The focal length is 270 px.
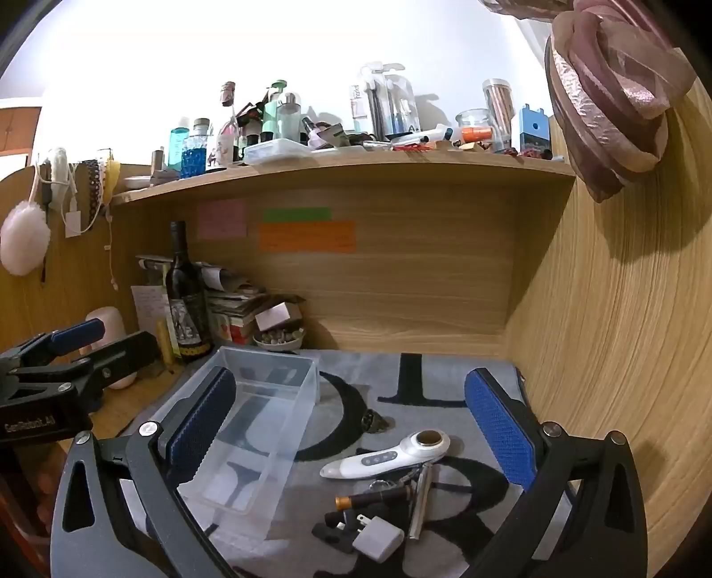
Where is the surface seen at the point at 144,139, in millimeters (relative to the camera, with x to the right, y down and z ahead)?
(-619, -473, 559)

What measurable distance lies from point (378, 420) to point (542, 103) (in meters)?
0.584

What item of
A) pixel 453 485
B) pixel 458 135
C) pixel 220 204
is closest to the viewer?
pixel 453 485

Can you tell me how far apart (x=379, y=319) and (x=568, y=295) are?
365 millimetres

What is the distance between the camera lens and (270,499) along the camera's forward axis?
19.8 centimetres

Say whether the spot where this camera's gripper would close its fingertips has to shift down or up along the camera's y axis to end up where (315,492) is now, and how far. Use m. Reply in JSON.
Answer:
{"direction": "down", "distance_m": 0.177}

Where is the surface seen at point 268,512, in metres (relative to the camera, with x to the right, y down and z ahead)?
(-0.077, 0.209, 0.193)

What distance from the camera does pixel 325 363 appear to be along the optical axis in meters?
0.497

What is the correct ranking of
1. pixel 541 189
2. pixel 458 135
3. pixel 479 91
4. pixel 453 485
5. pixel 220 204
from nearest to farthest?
pixel 453 485 < pixel 458 135 < pixel 541 189 < pixel 479 91 < pixel 220 204

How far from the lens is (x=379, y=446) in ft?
1.018

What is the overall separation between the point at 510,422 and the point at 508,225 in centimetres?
48.8

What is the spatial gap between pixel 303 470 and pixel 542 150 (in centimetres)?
51.6

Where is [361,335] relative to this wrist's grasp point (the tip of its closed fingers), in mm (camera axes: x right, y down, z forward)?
(25, 48, 445)

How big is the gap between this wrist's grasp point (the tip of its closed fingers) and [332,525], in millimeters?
194

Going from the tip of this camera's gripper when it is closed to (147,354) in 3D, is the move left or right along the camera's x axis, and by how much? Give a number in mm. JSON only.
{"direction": "left", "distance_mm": 110}

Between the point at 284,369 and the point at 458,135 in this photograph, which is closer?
the point at 458,135

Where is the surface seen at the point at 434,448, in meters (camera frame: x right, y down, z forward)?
(0.097, 0.173, 0.263)

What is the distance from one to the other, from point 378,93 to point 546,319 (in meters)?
0.465

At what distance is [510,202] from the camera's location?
436mm

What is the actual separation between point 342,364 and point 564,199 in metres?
0.455

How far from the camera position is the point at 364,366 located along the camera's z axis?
19.35 inches

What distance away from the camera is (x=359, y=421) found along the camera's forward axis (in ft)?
1.176

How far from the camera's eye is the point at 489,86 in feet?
1.080

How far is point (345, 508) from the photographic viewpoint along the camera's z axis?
20.7 cm

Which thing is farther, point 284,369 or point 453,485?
point 284,369

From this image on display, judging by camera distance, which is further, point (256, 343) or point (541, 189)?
point (256, 343)

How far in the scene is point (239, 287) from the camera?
0.554m
